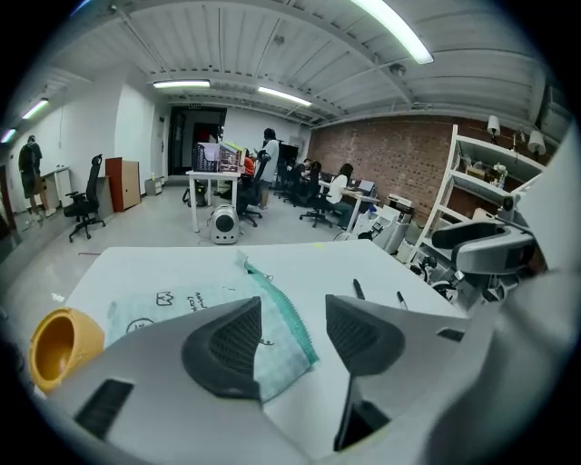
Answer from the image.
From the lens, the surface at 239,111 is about 10.8 ft away.
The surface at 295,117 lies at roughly 12.3 ft from the camera.
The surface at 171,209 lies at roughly 6.7 ft from the camera.
